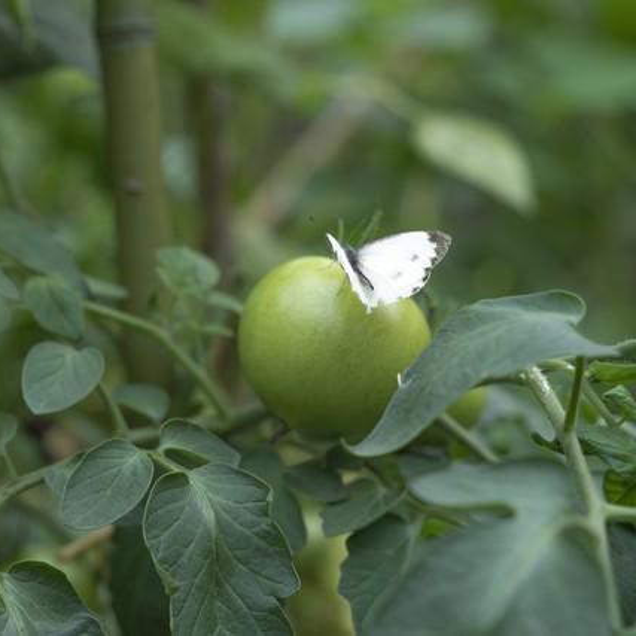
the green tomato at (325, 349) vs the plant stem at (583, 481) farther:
the green tomato
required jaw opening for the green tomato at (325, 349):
6.0 centimetres
